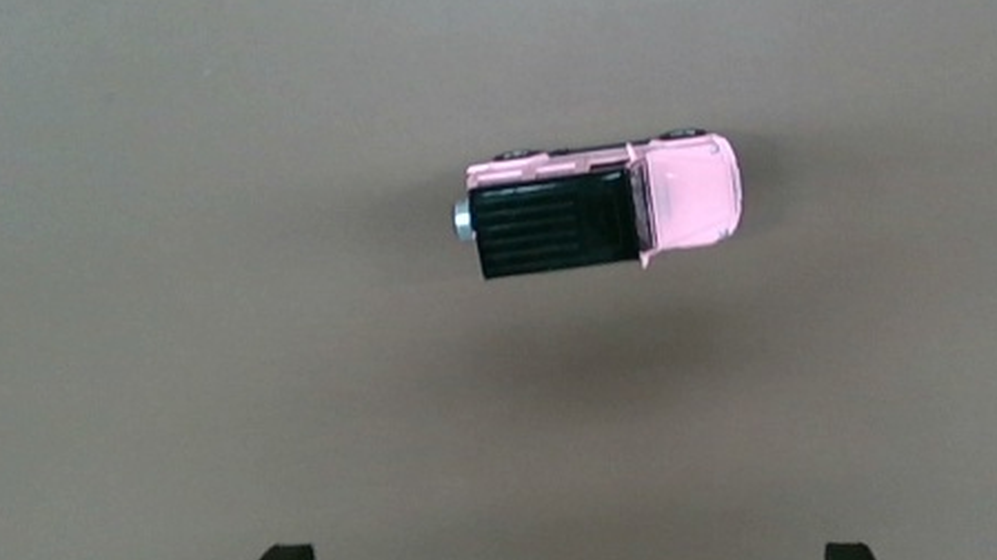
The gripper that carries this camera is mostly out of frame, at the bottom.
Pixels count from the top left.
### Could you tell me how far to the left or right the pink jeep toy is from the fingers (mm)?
Left by 18 mm.

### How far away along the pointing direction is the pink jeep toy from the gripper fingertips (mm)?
About 219 mm.

